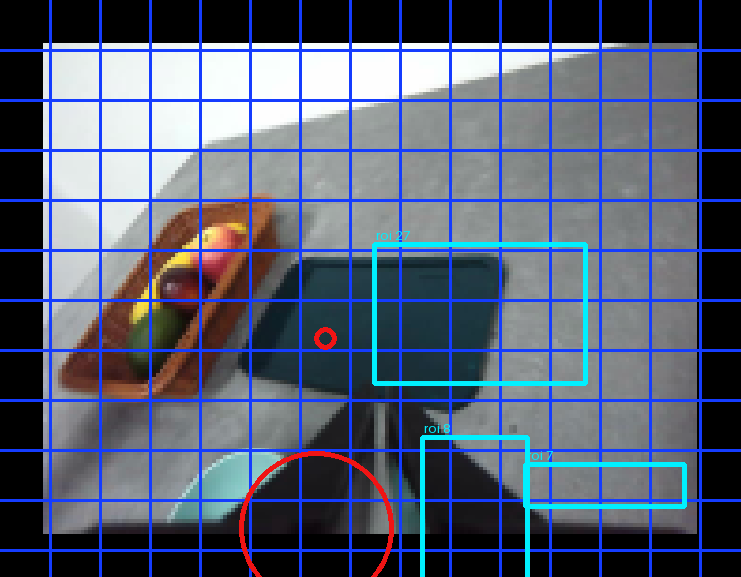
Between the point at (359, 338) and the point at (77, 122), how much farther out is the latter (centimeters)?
53.3 cm.

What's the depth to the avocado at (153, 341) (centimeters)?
The camera is 49.4 cm from the avocado at (153, 341).

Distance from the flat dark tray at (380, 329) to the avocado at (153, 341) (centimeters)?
approx 24.6 cm

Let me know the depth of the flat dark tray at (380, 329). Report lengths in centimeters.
It's 44.9 cm away.

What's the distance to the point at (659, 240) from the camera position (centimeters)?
39.0 cm from the camera.

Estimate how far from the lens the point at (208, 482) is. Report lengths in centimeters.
35.6 cm, roughly.

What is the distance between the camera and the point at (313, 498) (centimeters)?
Around 7.1 cm.

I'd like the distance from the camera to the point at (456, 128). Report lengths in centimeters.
It's about 62.6 cm away.

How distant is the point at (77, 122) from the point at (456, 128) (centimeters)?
That's roughly 84.3 cm.

